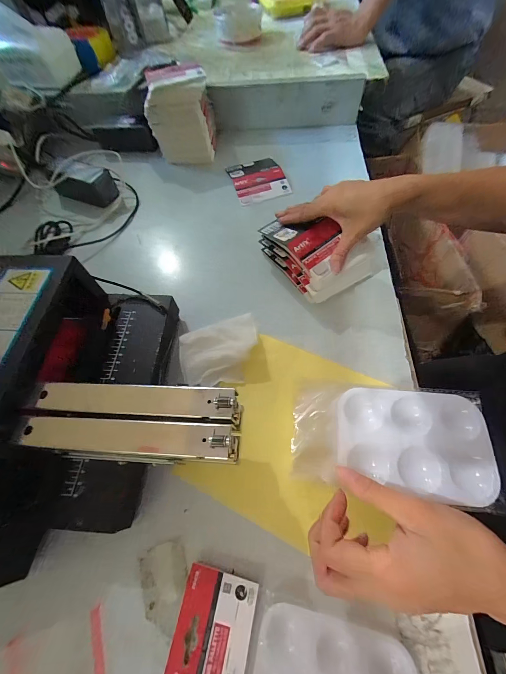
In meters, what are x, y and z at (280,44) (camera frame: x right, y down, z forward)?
(0.070, -0.735, 0.688)

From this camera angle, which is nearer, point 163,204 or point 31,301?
point 31,301

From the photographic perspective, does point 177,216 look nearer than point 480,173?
No

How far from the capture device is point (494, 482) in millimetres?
215

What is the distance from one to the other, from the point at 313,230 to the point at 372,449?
10.93 inches

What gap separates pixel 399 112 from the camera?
83.9cm

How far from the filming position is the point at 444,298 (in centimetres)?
49.9

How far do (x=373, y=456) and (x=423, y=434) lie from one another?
50 millimetres

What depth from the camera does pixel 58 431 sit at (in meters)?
0.23

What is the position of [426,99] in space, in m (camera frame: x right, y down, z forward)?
(0.539, -0.737, 0.851)

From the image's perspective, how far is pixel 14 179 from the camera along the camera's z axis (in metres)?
0.57

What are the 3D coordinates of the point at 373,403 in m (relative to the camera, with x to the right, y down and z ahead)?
(0.107, 0.059, 0.243)

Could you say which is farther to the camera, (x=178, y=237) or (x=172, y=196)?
(x=172, y=196)

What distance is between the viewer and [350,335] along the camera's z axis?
37.0 centimetres

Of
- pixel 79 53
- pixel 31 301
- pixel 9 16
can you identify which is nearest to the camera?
pixel 31 301

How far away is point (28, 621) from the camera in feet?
0.82

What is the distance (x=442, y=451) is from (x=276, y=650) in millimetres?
213

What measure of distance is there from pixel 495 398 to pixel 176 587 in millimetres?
411

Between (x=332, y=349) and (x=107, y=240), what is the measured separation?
420 millimetres

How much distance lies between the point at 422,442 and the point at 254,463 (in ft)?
0.54

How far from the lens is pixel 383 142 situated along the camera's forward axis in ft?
3.06

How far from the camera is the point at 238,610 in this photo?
0.782 ft

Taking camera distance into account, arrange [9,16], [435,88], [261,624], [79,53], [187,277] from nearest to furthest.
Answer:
1. [261,624]
2. [187,277]
3. [9,16]
4. [79,53]
5. [435,88]
